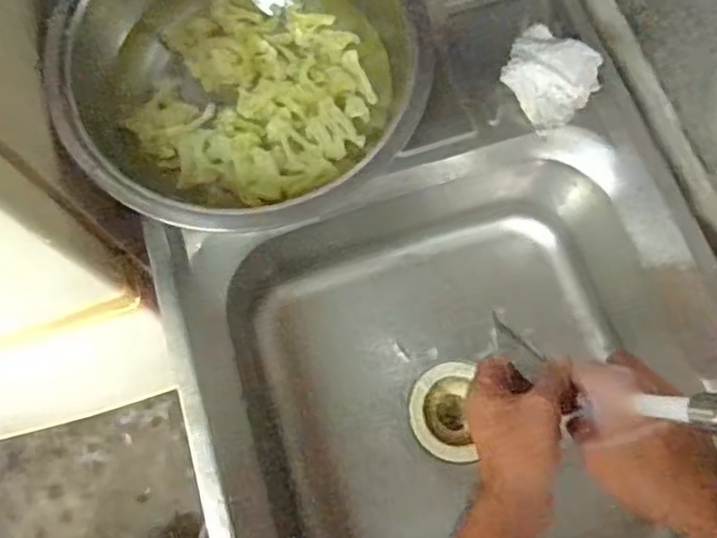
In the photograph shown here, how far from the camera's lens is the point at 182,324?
595 millimetres

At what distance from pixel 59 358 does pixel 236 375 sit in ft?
2.179

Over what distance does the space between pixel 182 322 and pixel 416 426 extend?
309mm

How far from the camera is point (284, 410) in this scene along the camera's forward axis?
28.57 inches

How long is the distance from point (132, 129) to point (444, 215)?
375 mm

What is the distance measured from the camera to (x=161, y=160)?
612mm

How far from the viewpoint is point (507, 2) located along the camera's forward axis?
0.719 m

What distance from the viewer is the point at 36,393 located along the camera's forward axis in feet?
3.643

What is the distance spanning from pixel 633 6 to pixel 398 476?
55.9cm

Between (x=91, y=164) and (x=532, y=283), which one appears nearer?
(x=91, y=164)

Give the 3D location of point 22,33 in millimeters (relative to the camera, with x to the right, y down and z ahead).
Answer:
(-289, -203, 539)

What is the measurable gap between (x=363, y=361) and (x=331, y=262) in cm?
12.2

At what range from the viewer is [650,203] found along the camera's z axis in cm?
64.7

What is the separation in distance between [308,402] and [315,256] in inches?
6.48

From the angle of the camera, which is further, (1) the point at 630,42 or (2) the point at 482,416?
(1) the point at 630,42

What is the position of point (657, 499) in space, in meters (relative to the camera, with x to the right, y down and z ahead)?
(0.176, 0.134, 0.405)

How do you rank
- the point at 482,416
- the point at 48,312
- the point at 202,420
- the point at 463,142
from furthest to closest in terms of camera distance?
the point at 48,312 → the point at 463,142 → the point at 202,420 → the point at 482,416

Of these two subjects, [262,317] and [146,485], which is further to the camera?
[146,485]

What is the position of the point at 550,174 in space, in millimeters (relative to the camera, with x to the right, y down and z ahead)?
(200, -100, 683)

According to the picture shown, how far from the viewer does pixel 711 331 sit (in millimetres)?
612

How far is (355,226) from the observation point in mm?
780

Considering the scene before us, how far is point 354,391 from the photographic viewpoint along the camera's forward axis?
77.1 centimetres

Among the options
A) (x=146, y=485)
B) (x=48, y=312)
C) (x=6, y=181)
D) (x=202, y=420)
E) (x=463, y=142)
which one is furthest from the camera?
(x=146, y=485)
